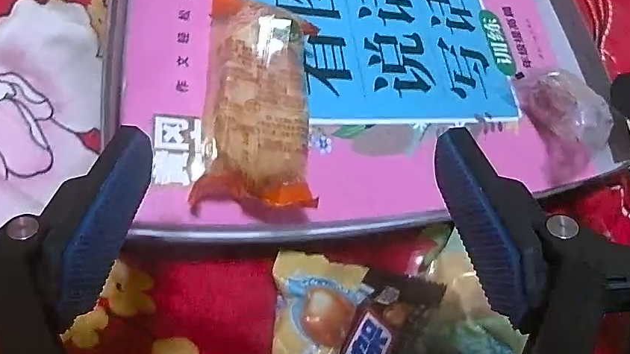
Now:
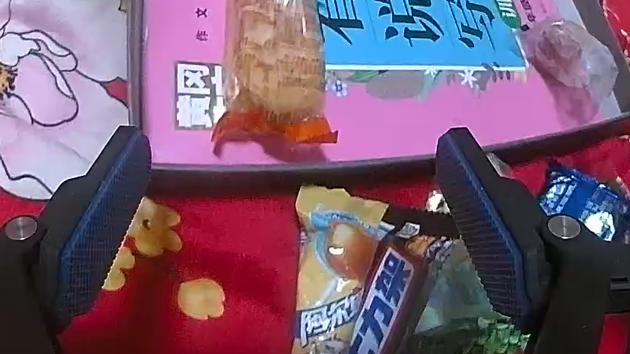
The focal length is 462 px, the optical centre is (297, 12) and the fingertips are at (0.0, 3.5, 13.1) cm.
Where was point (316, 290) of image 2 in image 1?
out of view
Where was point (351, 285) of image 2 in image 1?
[327, 353]
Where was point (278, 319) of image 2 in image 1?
out of view
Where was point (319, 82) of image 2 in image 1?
[302, 144]
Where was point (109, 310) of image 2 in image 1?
out of view
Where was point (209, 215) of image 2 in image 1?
[183, 280]
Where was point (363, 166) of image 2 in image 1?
[345, 231]
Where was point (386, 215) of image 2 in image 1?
[366, 277]
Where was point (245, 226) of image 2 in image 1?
[220, 291]
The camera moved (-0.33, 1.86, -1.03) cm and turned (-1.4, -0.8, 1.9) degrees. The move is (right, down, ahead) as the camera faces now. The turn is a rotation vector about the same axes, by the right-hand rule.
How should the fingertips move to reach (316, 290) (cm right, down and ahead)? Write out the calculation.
Same point in image 1: out of view, so can't triangulate
Estimated depth: about 14.0 cm
Right of the camera: about 0.6 cm
Down from the camera: about 9.7 cm
From the fingertips = (right, down, depth) - fingertips = (0.6, 9.7, 14.0) - (0.0, 3.5, 13.1) = (0.6, 6.2, 0.9) cm
Between the fingers? no
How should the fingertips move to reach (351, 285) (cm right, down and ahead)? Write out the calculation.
Same point in image 1: (327, 353)
Lens distortion: too large to triangulate
Estimated depth: about 14.1 cm
Right of the camera: about 1.9 cm
Down from the camera: about 9.6 cm
From the fingertips = (right, down, depth) - fingertips = (1.9, 9.6, 14.1) - (0.0, 3.5, 13.1) = (1.9, 6.1, 1.0) cm
Between the fingers? no
